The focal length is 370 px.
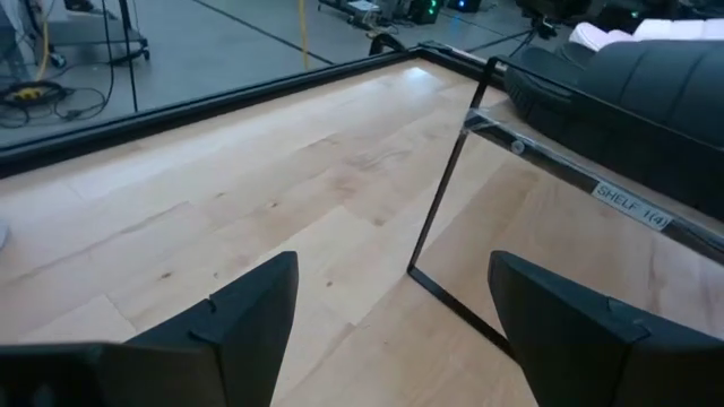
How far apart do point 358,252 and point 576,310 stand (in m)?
0.25

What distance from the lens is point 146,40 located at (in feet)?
8.10

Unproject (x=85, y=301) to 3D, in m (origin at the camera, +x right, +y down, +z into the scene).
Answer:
(-0.184, 0.062, 0.239)

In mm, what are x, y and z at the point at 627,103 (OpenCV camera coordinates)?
(126, -50, 174)

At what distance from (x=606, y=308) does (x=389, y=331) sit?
207 millimetres

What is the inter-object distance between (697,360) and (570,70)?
22.3 centimetres

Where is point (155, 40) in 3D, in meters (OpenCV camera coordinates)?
(-1.568, -1.248, 2.713)

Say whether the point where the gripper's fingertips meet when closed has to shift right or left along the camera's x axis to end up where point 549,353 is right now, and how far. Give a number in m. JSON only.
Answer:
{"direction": "right", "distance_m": 0.030}

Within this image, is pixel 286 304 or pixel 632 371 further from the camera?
pixel 286 304

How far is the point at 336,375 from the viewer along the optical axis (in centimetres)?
23.2

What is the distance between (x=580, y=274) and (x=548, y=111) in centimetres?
21.0

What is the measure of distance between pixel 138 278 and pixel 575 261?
1.248 ft

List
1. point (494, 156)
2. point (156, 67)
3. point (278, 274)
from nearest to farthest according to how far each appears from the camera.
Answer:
point (278, 274)
point (494, 156)
point (156, 67)

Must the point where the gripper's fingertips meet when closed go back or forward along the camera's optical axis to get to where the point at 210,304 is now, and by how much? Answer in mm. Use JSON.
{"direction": "back", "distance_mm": 38}

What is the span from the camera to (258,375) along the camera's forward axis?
7.6 centimetres

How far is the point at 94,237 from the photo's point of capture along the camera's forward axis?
278mm

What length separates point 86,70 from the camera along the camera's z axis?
2.16 meters

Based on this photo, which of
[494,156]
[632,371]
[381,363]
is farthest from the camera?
[494,156]

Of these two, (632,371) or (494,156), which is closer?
(632,371)

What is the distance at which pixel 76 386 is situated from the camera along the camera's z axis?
0.04 m

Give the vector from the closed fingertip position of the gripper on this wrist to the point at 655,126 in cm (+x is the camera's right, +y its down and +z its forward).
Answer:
(12.3, -5.6, 5.7)

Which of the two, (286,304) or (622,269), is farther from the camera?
(622,269)

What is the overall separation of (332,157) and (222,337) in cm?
37.6

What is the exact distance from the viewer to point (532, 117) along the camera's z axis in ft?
0.70

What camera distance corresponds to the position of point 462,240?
353 millimetres

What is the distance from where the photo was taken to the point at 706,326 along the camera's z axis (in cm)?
32.1

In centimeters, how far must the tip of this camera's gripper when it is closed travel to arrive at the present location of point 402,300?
18.6
